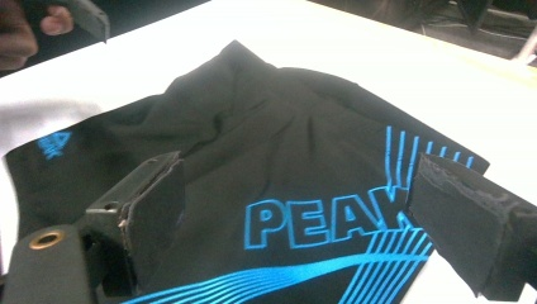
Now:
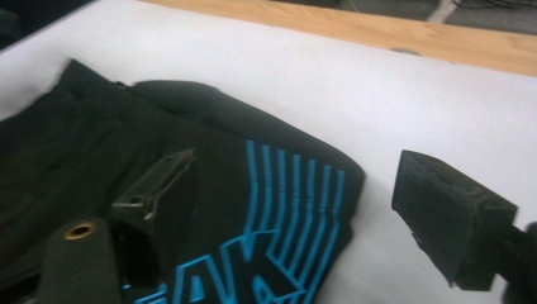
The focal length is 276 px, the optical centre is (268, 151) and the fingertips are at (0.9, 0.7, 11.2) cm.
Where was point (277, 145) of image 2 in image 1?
[409, 134]
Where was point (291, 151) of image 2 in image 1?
[424, 138]
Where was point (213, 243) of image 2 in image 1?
[360, 188]
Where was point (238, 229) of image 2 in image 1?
[382, 183]
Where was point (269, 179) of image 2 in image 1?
[401, 155]
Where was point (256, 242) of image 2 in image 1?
[396, 192]
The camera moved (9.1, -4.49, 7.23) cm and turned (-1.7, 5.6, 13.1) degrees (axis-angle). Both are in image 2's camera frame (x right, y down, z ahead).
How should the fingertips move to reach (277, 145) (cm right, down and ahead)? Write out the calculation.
Same point in image 1: (409, 134)
Lens distortion: small
Without the rotation = (409, 134) rotated by (1.7, -5.6, -13.1) degrees = (369, 99)
Disparity in x = 369 - 277 = 92 px
Pixels from centre = 369 - 268 = 101 px
Depth = (focal length * move right - pixels from centre * move ahead) / disparity = (276 * 9.1 - 101 * 7.23) / 92 = (2511.6 - 730.23) / 92 = 1781.37 / 92 = 19.4 cm
Right of the camera = (x - centre x) * depth / focal length = (277 - 268) * 19.4 / 276 = 0.6 cm
Down from the camera = (y - centre y) * depth / focal length = (145 - 151) * 19.4 / 276 = -0.4 cm
From the fingertips = (right, down, depth) - fingertips = (0.6, -0.4, 19.4) - (0.9, 0.7, 11.2) = (-0.3, -1.1, 8.2) cm
Between the fingers? no
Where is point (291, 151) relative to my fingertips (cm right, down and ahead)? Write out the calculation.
Same point in image 1: (424, 138)
Lens distortion: small
Without the rotation = (424, 138) rotated by (1.7, -5.6, -13.1) degrees = (383, 100)
Disparity in x = 383 - 291 = 92 px
Pixels from centre = 383 - 268 = 115 px
Depth = (focal length * move right - pixels from centre * move ahead) / disparity = (276 * 9.1 - 115 * 7.23) / 92 = (2511.6 - 831.45) / 92 = 1680.15 / 92 = 18.3 cm
Right of the camera = (x - centre x) * depth / focal length = (291 - 268) * 18.3 / 276 = 1.5 cm
Down from the camera = (y - centre y) * depth / focal length = (151 - 151) * 18.3 / 276 = 0.0 cm
From the fingertips = (right, down, depth) - fingertips = (1.5, 0.0, 18.3) - (0.9, 0.7, 11.2) = (0.6, -0.7, 7.1) cm
Between the fingers? no
